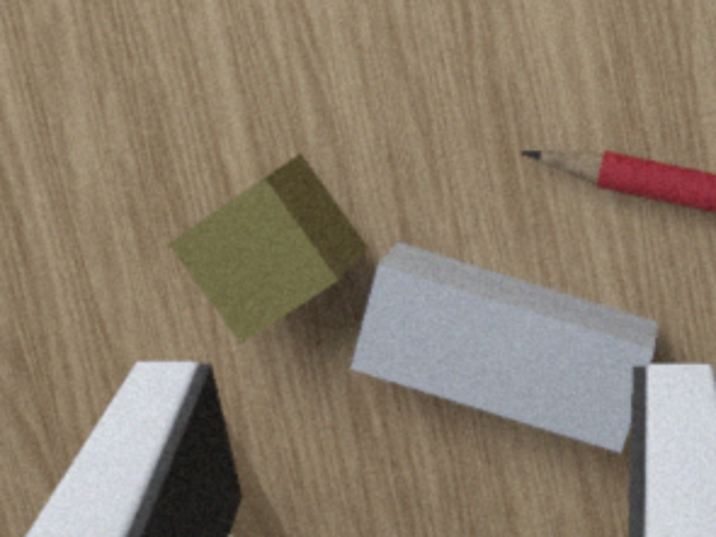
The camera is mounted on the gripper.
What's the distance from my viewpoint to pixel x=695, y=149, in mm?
I'd estimate 420 mm.

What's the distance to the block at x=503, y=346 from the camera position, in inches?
Roughly 16.7 in.

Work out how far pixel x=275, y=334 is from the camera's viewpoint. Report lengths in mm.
Somewhere near 470 mm.

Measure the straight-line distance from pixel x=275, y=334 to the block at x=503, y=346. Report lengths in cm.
roughly 8.3 cm

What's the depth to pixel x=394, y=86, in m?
Somewhere near 0.438 m.

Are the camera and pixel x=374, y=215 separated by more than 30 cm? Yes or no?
yes

